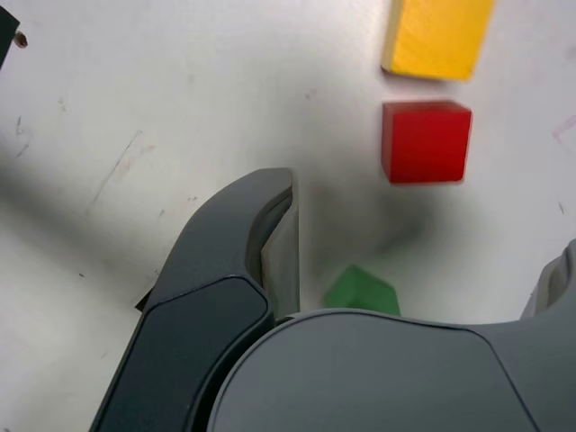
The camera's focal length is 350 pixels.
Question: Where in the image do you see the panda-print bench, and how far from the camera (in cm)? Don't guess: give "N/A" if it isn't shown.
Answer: N/A

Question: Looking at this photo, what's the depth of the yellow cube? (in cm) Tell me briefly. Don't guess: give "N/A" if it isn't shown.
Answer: Depth: 16.9 cm.

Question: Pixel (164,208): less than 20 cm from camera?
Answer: No.

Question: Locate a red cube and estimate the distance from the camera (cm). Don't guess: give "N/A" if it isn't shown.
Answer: (425,140), 18.9 cm

